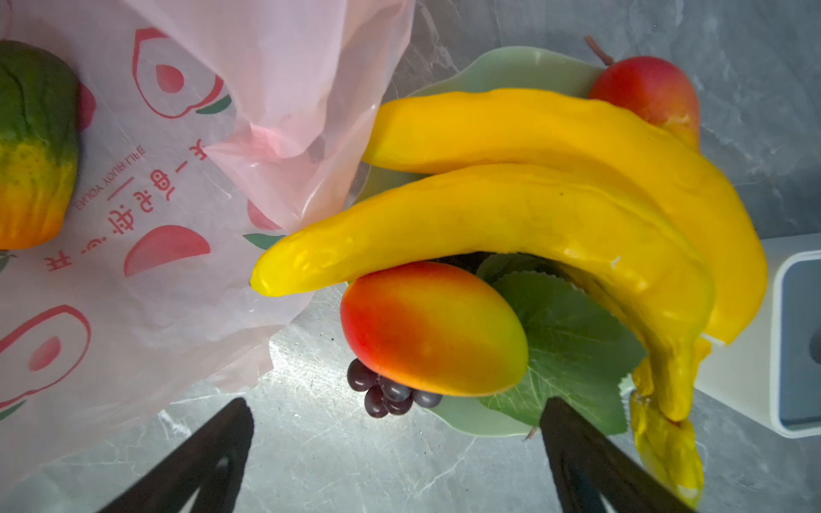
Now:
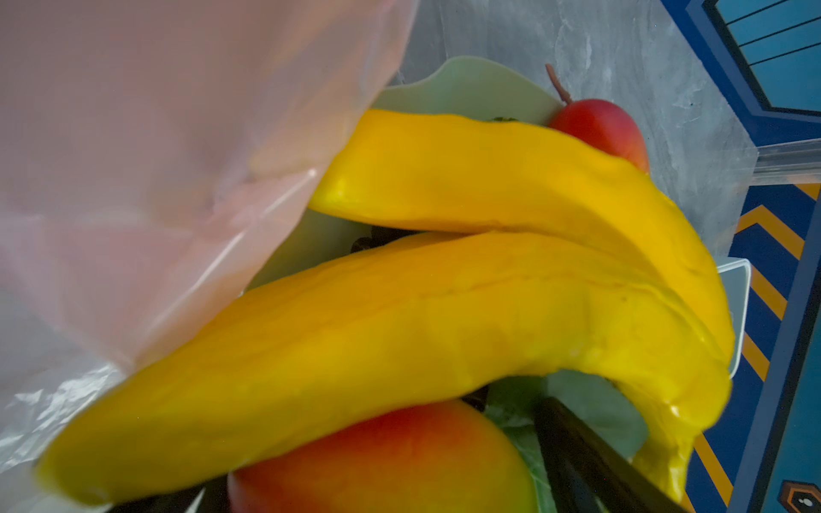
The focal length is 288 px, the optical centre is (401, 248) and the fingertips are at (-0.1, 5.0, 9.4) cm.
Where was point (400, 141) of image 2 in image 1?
[417, 114]
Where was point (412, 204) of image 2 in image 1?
[425, 153]
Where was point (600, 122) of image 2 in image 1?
[634, 78]
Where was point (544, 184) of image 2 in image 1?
[521, 128]
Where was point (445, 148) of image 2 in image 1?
[446, 114]
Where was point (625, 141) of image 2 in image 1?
[656, 91]
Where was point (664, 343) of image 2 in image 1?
[616, 234]
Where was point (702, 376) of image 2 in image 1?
[673, 271]
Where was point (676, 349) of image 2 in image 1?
[634, 242]
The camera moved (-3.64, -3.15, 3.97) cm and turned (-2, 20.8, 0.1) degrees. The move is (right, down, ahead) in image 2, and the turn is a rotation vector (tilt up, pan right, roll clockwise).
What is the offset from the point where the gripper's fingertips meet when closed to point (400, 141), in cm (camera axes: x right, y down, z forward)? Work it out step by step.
In image 1: (417, 114)
Lens distortion: small
Without the rotation = (417, 114) rotated by (2, -20.8, -0.1) degrees = (309, 95)
Shift in x = 309 - 400 = -91 px
Pixels from centre = 309 - 401 = -92 px
Depth = (focal length · move right - pixels from centre · move ahead) / shift = (288 · (-3.64) - (-92) · 3.97) / (-91) = (-1048.32 - (-365.24)) / (-91) = -683.08 / (-91) = 7.5 cm
Right of the camera ≈ 0.0 cm
Down from the camera ≈ -2.6 cm
From the fingertips = (right, down, depth) - fingertips = (0.0, -2.6, 7.5) - (-0.1, 5.0, 9.4) = (0.1, -7.6, -1.9) cm
If I closed now, would that point be between the fingertips? no
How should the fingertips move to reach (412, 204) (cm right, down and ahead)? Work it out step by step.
In image 1: (425, 153)
Lens distortion: small
Without the rotation = (425, 153) rotated by (2, -20.8, -0.1) degrees = (318, 138)
Shift in x = 318 - 412 = -94 px
Pixels from centre = 318 - 401 = -83 px
Depth = (focal length · move right - pixels from centre · move ahead) / shift = (288 · (-3.64) - (-83) · 3.97) / (-94) = (-1048.32 - (-329.51)) / (-94) = -718.81 / (-94) = 7.6 cm
Right of the camera = (x - centre x) · depth / focal length = (412 - 401) · 7.6 / 288 = 0.3 cm
Down from the camera = (y - centre y) · depth / focal length = (204 - 248) · 7.6 / 288 = -1.2 cm
From the fingertips = (right, down, depth) - fingertips = (0.3, -1.2, 7.6) - (-0.1, 5.0, 9.4) = (0.4, -6.2, -1.8) cm
If I closed now, would that point be between the fingertips? no
